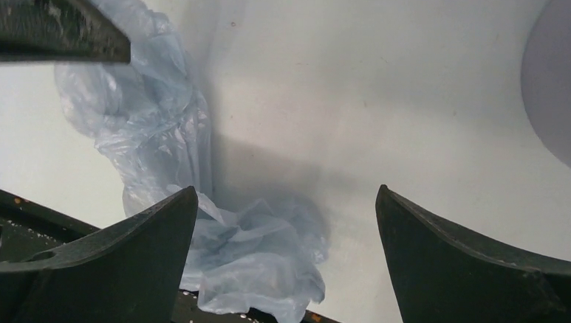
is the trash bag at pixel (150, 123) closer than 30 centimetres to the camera Yep
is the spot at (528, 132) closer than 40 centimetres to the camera Yep
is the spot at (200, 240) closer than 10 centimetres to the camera Nope
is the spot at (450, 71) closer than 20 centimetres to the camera Nope
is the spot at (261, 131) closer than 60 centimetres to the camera Yep
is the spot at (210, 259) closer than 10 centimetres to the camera Nope
